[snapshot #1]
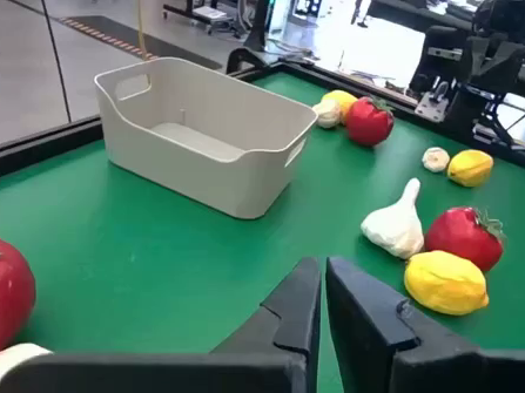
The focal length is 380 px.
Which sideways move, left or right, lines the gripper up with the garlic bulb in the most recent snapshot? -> right
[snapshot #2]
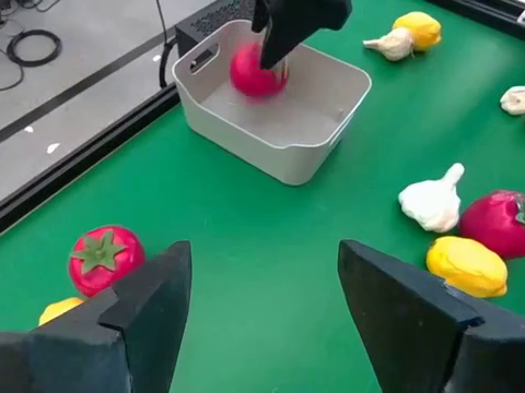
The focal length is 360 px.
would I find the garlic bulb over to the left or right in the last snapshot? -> right
